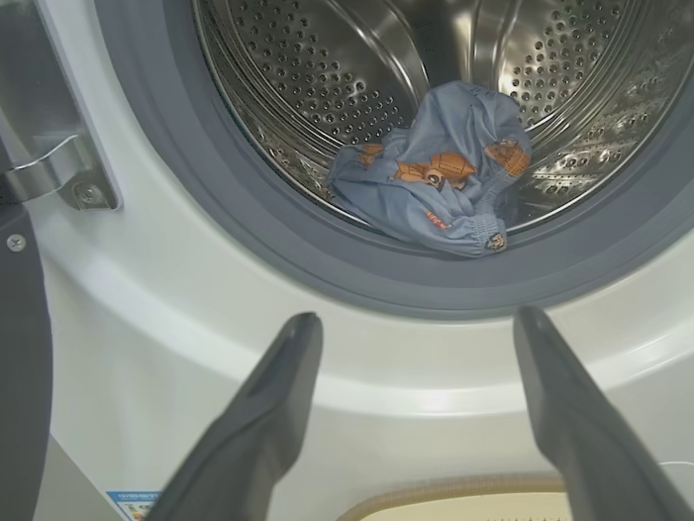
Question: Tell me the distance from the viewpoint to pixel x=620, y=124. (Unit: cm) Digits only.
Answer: 47.8

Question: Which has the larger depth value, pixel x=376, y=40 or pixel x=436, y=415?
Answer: pixel x=376, y=40

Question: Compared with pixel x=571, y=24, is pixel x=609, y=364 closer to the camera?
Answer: yes

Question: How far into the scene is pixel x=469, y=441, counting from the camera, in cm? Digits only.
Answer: 35.5

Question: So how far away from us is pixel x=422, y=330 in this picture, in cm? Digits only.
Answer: 31.5

